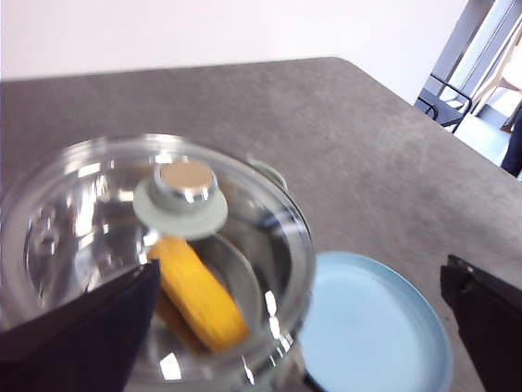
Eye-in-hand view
Q1. Suppose a hand presses on the camera-view right side of the yellow corn at column 180, row 268 and shoves it sideways; will the yellow corn at column 180, row 268 go toward the gripper or away from the gripper?
A1. away from the gripper

Q2. If things can only be pushed rightward in the camera's view, which of the lid at column 83, row 220 or the yellow corn at column 180, row 268 should be pushed to widen the gap between them?
A2. the yellow corn

Q3. From the camera's view, does the lid at column 83, row 220 add to the count of things on the gripper's right side?
A3. no

Q4. If x were measured rightward from the left edge, which of the plate at column 377, row 351 and the image centre would have the higher x, the centre or the object?
A4. the object

